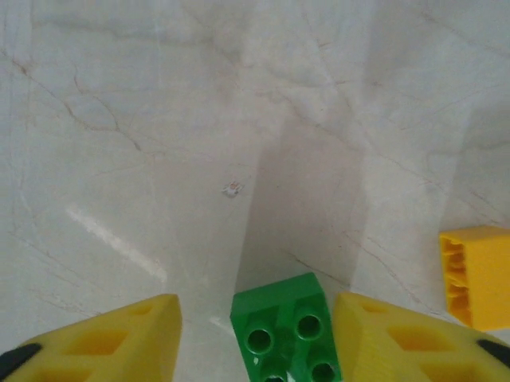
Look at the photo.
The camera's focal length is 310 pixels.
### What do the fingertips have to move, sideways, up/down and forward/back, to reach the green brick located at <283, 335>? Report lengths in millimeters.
To touch the green brick located at <283, 335>, the robot must shift its gripper 9 millimetres to the right, 13 millimetres down and 1 millimetre forward.

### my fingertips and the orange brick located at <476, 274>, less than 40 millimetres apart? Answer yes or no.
No

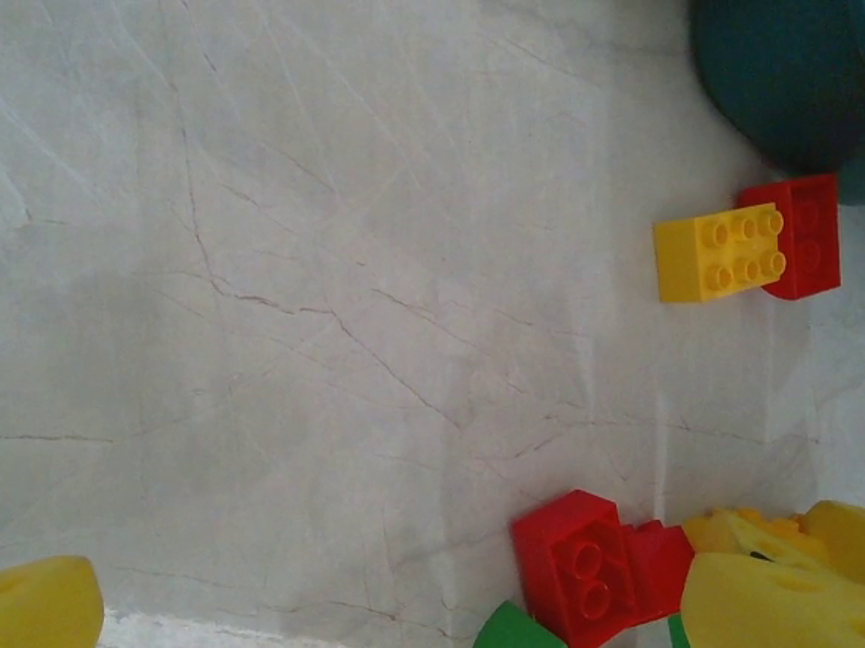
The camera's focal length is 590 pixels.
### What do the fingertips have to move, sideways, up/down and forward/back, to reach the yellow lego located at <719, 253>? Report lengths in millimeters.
To touch the yellow lego located at <719, 253>, the robot must shift its gripper 126 millimetres to the right, 12 millimetres up and 150 millimetres forward.

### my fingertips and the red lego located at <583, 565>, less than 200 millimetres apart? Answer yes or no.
Yes

